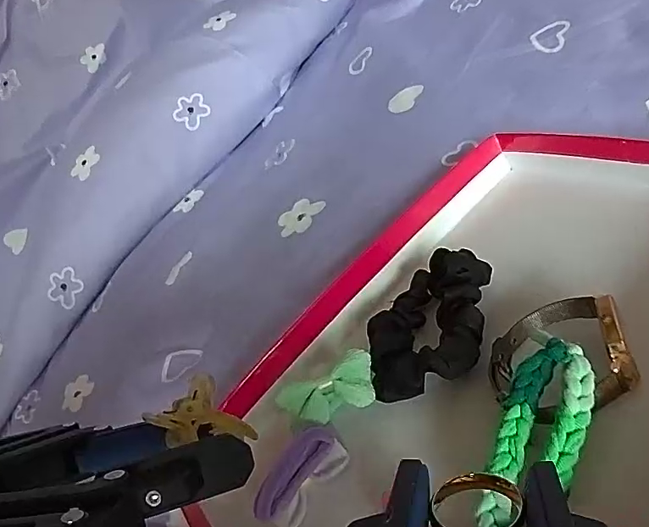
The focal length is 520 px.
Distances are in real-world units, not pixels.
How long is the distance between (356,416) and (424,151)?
0.23 meters

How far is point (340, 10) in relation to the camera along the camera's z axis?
67.2cm

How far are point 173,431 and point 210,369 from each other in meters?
0.15

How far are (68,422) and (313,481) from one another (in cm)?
31.0

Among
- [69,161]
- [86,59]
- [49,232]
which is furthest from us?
[86,59]

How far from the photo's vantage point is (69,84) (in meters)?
0.68

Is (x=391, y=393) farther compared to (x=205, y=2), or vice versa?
(x=205, y=2)

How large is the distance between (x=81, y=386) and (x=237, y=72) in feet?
1.31

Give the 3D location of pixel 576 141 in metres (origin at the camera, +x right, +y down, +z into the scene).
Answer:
(0.142, -0.075, 0.274)

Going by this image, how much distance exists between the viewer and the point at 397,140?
429 mm

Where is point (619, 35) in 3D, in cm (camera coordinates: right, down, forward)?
(21.9, -19.5, 34.3)

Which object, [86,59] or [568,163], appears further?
[86,59]

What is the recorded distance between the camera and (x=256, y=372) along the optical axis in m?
0.28

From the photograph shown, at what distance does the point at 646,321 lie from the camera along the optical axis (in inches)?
7.28

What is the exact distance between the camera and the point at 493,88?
402 mm

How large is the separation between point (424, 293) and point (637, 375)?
0.12 m

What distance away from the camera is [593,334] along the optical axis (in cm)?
19.5

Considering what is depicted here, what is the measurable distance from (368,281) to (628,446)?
0.18m

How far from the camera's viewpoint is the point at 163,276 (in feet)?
1.66

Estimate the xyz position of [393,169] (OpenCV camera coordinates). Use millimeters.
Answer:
(51, -73, 400)

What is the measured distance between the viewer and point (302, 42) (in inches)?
26.15

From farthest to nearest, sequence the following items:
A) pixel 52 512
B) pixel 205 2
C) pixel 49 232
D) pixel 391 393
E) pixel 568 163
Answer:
pixel 205 2 → pixel 49 232 → pixel 568 163 → pixel 391 393 → pixel 52 512

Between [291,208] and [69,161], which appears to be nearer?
[291,208]
